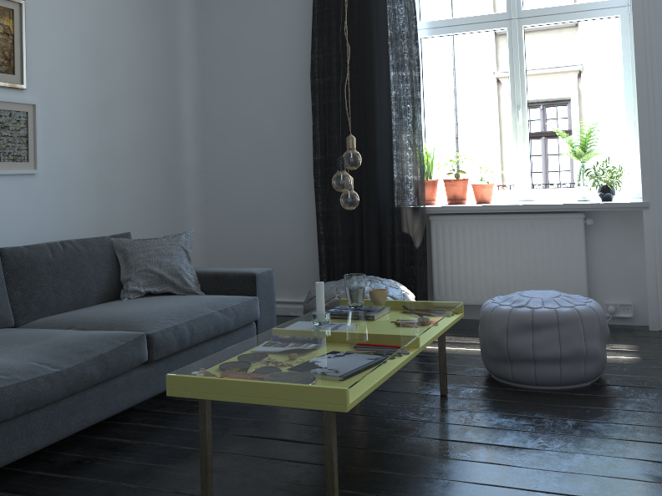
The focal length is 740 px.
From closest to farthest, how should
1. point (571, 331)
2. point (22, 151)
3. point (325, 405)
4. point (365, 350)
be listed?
point (325, 405)
point (571, 331)
point (22, 151)
point (365, 350)

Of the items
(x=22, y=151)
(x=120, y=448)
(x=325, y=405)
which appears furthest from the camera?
(x=22, y=151)

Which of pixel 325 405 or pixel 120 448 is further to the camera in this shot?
pixel 120 448

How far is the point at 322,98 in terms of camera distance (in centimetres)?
505

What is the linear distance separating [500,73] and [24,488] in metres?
3.95

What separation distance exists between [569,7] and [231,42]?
97.5 inches

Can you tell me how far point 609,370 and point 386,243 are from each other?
172 centimetres

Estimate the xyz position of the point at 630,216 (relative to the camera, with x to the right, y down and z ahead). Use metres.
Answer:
(1.87, -0.19, 4.57)

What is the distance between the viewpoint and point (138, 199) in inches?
195

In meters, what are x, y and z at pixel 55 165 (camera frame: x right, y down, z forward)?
(-1.59, -0.47, 4.25)

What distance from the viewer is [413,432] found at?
9.63 feet

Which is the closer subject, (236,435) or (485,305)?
(236,435)

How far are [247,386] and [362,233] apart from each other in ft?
9.36

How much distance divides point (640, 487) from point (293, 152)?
3.50m

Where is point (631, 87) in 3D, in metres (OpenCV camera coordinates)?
(2.02, -1.07, 4.80)

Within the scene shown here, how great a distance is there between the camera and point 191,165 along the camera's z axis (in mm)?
5502

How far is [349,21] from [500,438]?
3093 millimetres

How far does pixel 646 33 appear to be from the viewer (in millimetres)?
4275

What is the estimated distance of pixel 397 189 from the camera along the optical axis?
4.91 metres

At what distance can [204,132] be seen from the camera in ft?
18.4

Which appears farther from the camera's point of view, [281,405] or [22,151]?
[22,151]

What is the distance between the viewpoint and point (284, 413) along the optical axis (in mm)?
3229

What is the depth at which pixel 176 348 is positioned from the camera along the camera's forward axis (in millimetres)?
3361
